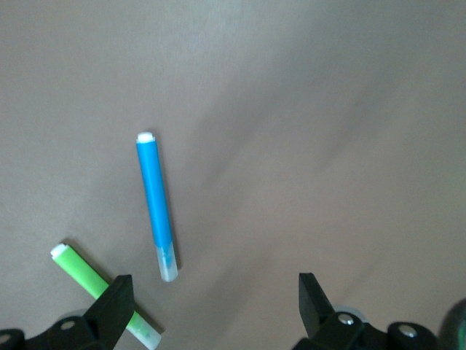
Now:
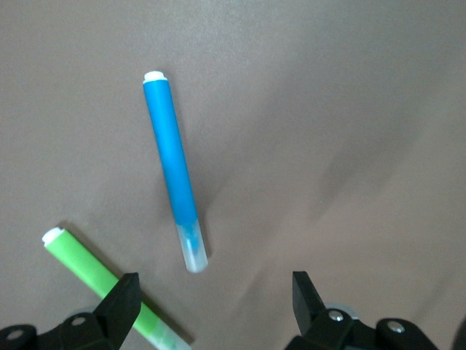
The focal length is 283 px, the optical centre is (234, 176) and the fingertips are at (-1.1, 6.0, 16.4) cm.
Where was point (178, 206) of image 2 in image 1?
[157, 233]
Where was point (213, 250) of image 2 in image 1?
[182, 264]
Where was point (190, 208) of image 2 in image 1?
[167, 234]
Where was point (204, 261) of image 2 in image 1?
[175, 273]
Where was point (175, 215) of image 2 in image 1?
[155, 239]
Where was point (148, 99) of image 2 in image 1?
[140, 156]
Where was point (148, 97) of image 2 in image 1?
[140, 154]
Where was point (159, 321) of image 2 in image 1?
[137, 316]
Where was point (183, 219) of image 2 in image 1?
[160, 243]
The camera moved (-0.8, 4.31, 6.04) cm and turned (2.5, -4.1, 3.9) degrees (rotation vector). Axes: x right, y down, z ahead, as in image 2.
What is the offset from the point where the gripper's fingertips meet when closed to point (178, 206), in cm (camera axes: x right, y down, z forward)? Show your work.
Same point in image 1: (157, 233)
Lens distortion: small
Corrected for the turn = (157, 233) rotated by (-2.5, 4.1, -3.9) degrees = (182, 249)
Shift in y = 249 - 206 = 43 px
Pixels from centre = 249 - 176 = 73 px
Depth = (focal length · move down - pixels from centre · move ahead) / shift = (283 · 4.31 - 73 · 6.04) / 43 = (1219.73 - 440.92) / 43 = 778.81 / 43 = 18.1 cm
Right of the camera = (x - centre x) · depth / focal length = (178 - 234) · 18.1 / 283 = -3.6 cm
Down from the camera = (y - centre y) · depth / focal length = (206 - 176) · 18.1 / 283 = 1.9 cm
Offset = (right, down, depth) - fingertips = (-3.6, 1.9, 18.1) - (-1.1, 6.0, 16.4) = (-2.5, -4.1, 1.7) cm
Between the fingers? no
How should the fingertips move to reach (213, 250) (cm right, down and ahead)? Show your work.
Same point in image 1: (182, 264)
Lens distortion: small
Corrected for the turn = (182, 264) rotated by (-2.5, 4.1, -3.9) degrees = (209, 279)
Shift in y = 279 - 250 = 29 px
Pixels from centre = 279 - 176 = 103 px
Depth = (focal length · move down - pixels from centre · move ahead) / shift = (283 · 4.31 - 103 · 6.04) / 29 = (1219.73 - 622.12) / 29 = 597.61 / 29 = 20.6 cm
Right of the camera = (x - centre x) · depth / focal length = (213 - 234) · 20.6 / 283 = -1.5 cm
Down from the camera = (y - centre y) · depth / focal length = (250 - 176) · 20.6 / 283 = 5.4 cm
Offset = (right, down, depth) - fingertips = (-1.5, 5.4, 20.6) - (-1.1, 6.0, 16.4) = (-0.4, -0.6, 4.2) cm
Between the fingers? no
